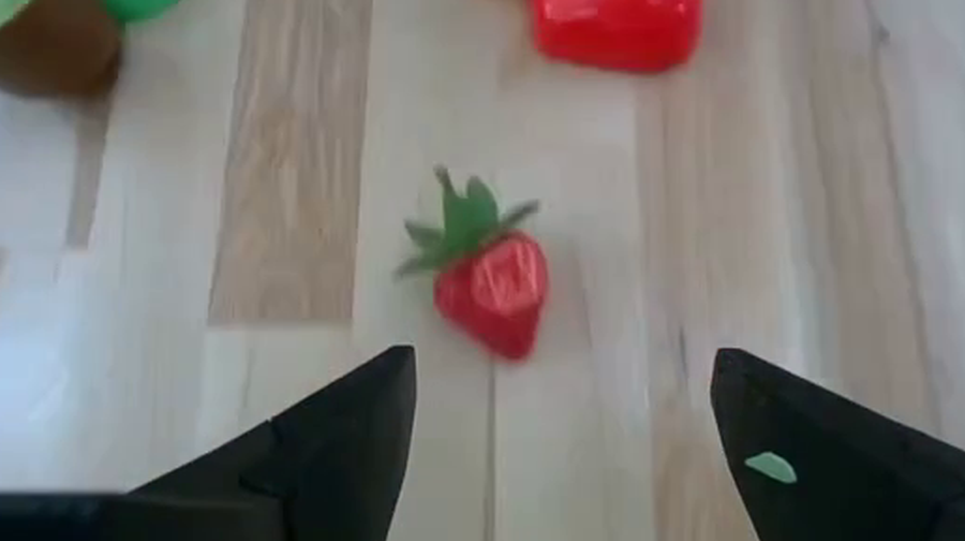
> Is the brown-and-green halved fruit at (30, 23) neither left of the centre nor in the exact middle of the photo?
No.
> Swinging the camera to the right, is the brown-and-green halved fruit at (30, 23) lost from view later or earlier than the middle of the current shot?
Earlier.
